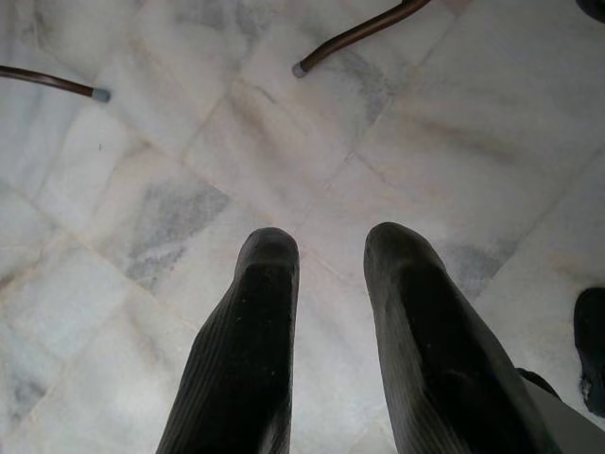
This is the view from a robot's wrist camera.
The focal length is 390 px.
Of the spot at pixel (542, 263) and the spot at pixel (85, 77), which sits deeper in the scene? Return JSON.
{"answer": "spot at pixel (85, 77)"}
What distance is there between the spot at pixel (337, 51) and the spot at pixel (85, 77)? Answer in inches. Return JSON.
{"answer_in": 21.2}
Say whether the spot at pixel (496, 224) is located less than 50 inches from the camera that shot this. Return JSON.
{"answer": true}
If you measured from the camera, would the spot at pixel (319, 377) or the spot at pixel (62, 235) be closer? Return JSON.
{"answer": "spot at pixel (319, 377)"}
